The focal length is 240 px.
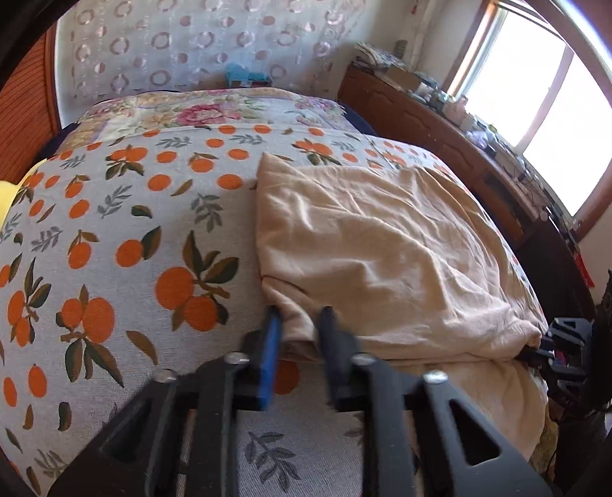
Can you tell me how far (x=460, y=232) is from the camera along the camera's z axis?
21.6 centimetres

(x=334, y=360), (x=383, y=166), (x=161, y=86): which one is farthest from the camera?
(x=161, y=86)

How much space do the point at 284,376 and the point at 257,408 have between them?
49mm

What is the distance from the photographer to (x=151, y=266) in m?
0.114

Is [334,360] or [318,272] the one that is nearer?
[334,360]

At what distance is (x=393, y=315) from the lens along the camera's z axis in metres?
0.116

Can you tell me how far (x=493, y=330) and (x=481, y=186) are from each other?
129.2cm

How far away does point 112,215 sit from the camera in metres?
0.126

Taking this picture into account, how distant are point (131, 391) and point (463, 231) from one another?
303 millimetres

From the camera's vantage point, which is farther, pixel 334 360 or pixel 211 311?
pixel 211 311

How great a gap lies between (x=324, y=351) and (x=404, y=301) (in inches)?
2.35

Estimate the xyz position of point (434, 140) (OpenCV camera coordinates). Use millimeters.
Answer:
(805, -681, 1235)

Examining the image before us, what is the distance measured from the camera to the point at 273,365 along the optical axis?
0.075 m

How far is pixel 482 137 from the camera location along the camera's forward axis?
1065mm

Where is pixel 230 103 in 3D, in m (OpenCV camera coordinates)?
(-0.325, -0.641, 0.873)

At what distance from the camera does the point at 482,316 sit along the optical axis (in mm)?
136

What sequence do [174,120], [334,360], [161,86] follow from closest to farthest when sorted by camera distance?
[334,360]
[174,120]
[161,86]

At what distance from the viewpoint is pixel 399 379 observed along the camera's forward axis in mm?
63

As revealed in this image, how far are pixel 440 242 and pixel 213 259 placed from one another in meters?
0.194

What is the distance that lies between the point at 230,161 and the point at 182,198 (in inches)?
2.38

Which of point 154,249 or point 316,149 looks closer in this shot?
point 154,249

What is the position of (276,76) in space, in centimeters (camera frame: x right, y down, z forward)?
(-22.4, -135.0, 151.7)

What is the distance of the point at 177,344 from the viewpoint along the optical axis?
0.096 metres
